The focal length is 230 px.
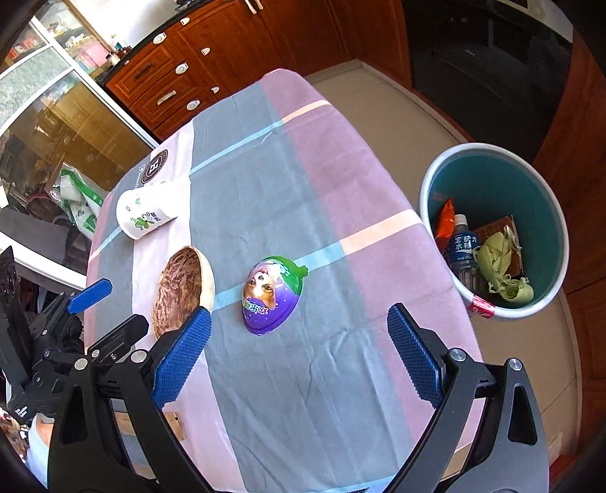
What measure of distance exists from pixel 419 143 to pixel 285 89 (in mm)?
688

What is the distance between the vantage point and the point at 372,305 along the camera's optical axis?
0.169 meters

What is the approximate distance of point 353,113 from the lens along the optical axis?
0.951 metres

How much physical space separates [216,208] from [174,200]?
0.075 meters

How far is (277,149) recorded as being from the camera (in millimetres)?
271

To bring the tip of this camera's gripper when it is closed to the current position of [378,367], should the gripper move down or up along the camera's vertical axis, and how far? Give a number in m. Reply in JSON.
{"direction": "down", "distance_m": 0.055}

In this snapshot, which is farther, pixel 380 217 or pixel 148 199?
pixel 148 199

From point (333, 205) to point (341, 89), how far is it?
1.177 meters

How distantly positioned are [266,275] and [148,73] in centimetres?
127.5

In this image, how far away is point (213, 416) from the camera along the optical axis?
0.554ft

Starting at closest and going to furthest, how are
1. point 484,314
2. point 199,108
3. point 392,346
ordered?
point 392,346 < point 484,314 < point 199,108

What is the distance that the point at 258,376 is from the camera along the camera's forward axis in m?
0.174

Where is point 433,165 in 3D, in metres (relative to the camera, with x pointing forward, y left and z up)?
(0.247, -0.169, 0.100)

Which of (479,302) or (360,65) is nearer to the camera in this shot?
(479,302)

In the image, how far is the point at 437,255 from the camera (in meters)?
0.166

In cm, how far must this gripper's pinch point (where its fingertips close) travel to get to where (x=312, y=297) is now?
6.0

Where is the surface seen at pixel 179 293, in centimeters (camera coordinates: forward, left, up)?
(23.3, 13.5, -5.5)

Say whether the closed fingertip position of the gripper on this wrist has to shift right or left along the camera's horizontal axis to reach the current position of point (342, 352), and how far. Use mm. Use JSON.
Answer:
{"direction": "right", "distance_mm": 32}

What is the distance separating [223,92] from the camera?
3.342ft

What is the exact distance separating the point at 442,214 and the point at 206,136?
422 mm

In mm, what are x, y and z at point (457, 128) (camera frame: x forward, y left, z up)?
(635, -585, 427)

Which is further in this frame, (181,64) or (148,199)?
(181,64)

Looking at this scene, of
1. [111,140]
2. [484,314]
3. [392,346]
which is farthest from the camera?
[111,140]

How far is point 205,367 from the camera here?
0.192 metres

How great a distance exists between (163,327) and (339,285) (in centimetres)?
18.8

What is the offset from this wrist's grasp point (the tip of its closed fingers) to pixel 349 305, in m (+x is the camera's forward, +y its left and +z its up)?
(0.046, -0.038, -0.011)

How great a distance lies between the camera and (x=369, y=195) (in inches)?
8.08
